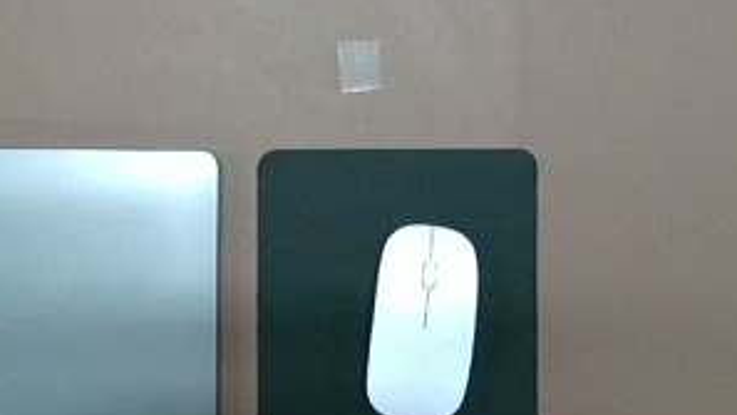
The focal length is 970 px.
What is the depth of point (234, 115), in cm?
56.6
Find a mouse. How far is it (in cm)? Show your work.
Position in the image: (425, 299)
Endpoints: (374, 318), (475, 330)
Span in the image = sqrt((475 - 374)^2 + (330 - 318)^2) = 102 px
Physical span ≈ 5.9 cm
Depth = focal length * physical span / span in the image = 970 * 5.9 / 102 = 56.1 cm
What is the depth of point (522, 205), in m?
0.564
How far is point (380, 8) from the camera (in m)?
0.568
